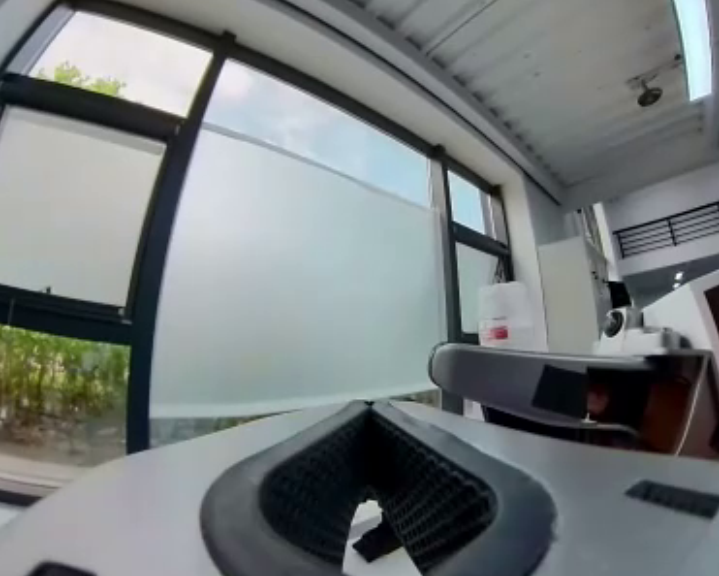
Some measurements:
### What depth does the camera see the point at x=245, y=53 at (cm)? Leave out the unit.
127.4

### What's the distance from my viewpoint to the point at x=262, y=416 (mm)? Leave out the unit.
1173

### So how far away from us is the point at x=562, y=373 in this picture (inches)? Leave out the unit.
4.7

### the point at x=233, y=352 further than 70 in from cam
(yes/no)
No

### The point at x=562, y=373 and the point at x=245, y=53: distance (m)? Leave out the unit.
1.914

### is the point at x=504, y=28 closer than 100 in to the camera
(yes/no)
Yes

